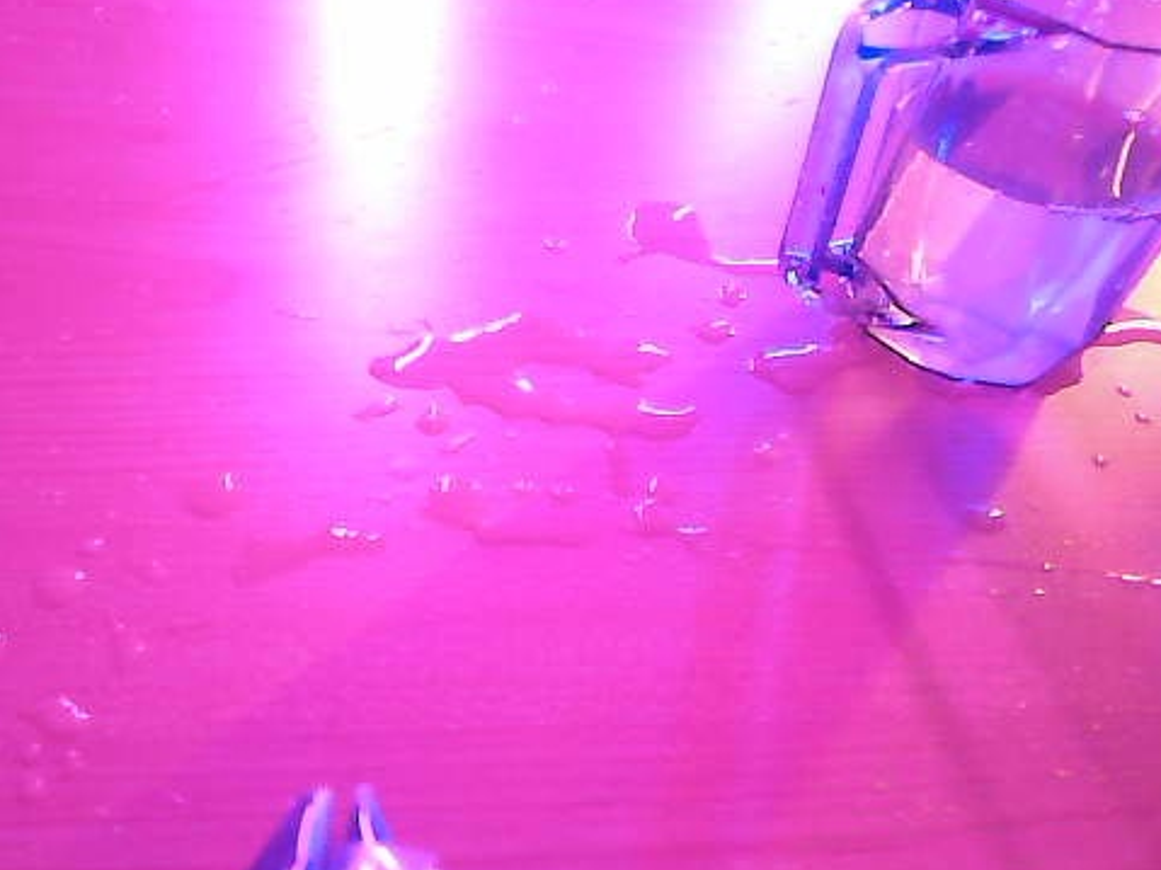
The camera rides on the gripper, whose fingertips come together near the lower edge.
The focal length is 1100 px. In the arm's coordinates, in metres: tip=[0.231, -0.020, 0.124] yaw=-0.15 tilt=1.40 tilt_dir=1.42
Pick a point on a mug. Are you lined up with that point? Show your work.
Mug: pixel (1007, 153)
Spot straight below the gripper: below the image
Error right in the image ≈ 0.140 m
Error up in the image ≈ 0.190 m
Image right, in the arm's axes = (cos(yaw), sin(yaw)) = (cos(-0.15), sin(-0.15)) = (0.989, -0.149)
Image up, in the arm's axes = (-sin(yaw), cos(yaw)) = (0.149, 0.989)
Move = error right * image right + error up * image up = 0.140 * (0.989, -0.149) + 0.190 * (0.149, 0.989) = (0.167, 0.167) m
New position = tip + move = (0.231, -0.020) + (0.167, 0.167) = (0.398, 0.147) m
Distance to move = sqrt(0.167^2 + 0.167^2) = 0.236 m
Lined up (within 0.02 m)? 0.236 >= 0.02, so no
